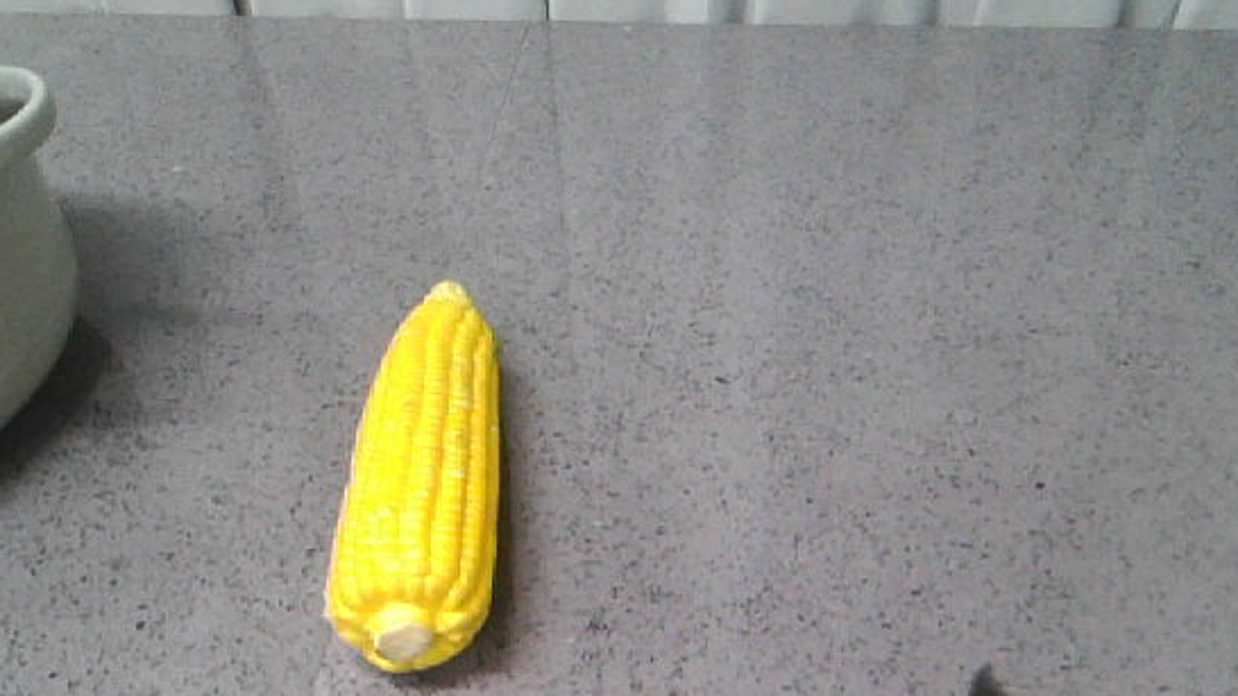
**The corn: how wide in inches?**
1.8

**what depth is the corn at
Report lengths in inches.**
12.3

